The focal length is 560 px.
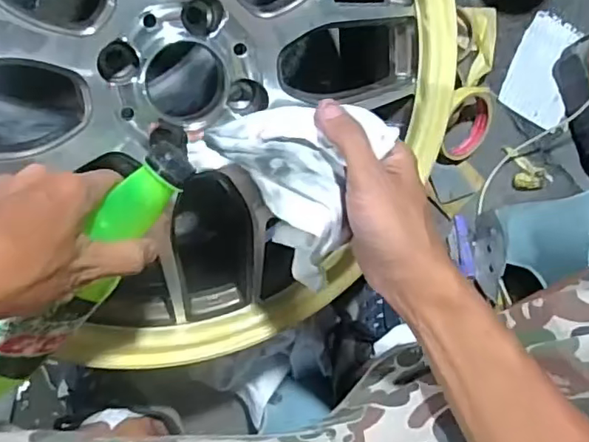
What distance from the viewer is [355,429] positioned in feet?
1.271

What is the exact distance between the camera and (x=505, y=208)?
0.685 meters

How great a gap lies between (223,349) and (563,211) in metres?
0.384

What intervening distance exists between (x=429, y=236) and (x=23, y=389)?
537 millimetres

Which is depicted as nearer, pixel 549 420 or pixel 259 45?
pixel 549 420

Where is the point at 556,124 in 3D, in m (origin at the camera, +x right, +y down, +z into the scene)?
(0.344, -0.127, 0.713)

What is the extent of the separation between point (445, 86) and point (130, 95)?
0.273 m

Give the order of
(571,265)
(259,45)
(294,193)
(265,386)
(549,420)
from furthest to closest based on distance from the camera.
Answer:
(265,386) → (571,265) → (259,45) → (294,193) → (549,420)

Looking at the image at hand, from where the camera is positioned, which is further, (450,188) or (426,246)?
(450,188)

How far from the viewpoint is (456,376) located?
341mm

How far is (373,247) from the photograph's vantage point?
34.8 centimetres

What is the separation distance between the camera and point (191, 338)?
0.491 meters

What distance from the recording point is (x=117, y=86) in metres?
0.405

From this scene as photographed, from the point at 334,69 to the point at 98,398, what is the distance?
46.9 cm

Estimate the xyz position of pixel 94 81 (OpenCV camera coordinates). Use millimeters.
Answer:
(-139, -97, 387)

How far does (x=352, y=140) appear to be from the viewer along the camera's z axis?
0.353 m

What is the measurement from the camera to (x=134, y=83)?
0.410 meters

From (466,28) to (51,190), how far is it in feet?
1.948

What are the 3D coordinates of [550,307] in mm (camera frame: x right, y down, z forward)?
(179, 60, 386)

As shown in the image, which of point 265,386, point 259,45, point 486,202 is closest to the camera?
point 259,45

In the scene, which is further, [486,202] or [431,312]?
[486,202]

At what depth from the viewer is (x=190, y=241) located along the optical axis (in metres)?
0.672

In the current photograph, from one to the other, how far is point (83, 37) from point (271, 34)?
0.133m
